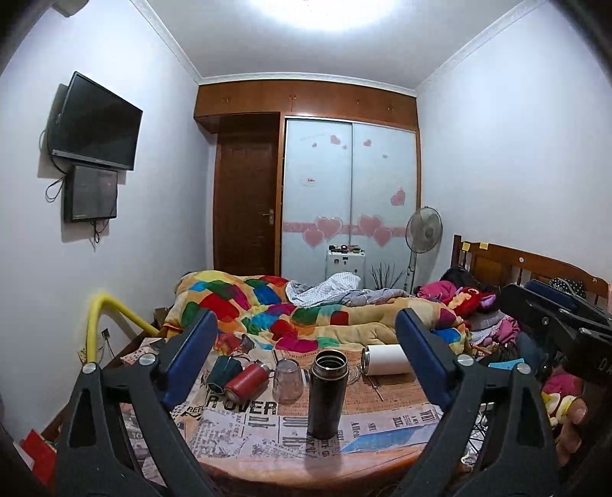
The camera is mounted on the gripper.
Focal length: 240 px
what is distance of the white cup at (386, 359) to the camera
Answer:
About 0.53 m from the camera.
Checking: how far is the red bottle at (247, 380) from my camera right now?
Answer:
It's roughly 0.47 m from the lens.
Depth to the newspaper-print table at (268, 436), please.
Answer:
The newspaper-print table at (268, 436) sits about 0.36 m away.
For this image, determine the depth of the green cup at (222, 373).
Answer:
Close to 0.48 m.
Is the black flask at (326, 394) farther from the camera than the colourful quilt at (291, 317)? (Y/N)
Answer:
N.
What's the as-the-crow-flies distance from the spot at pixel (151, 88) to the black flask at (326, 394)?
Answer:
Around 2.17 m, point to point.
